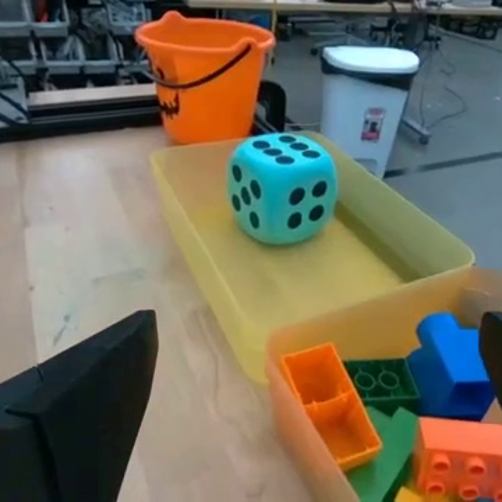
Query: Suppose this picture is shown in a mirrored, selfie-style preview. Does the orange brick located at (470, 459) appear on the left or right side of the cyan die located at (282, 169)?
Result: left
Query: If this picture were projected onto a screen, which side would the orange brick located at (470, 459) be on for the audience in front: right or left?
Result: right
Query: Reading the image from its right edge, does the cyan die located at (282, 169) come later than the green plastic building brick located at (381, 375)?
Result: yes
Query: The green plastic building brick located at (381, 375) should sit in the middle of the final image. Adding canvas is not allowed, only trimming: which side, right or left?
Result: left
